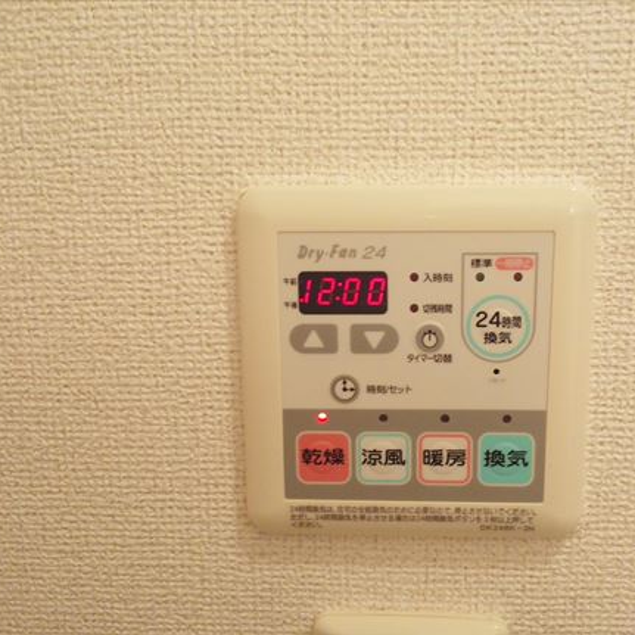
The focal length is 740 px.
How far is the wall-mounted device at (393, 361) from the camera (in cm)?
24.2
